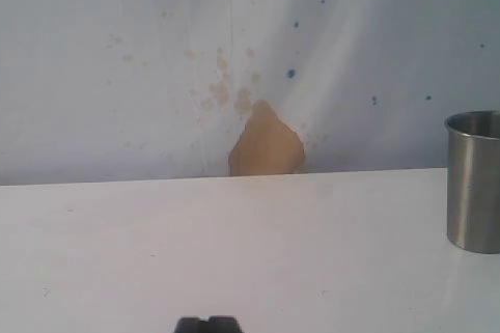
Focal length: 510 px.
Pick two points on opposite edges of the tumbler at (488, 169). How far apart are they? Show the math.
Physical span ≈ 14.3 cm
Edge pixels: (488, 111), (488, 253)
Span in pixels = 253 - 111 = 142 px
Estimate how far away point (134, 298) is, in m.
0.466
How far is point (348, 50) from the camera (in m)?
0.686
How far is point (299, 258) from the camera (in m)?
0.511
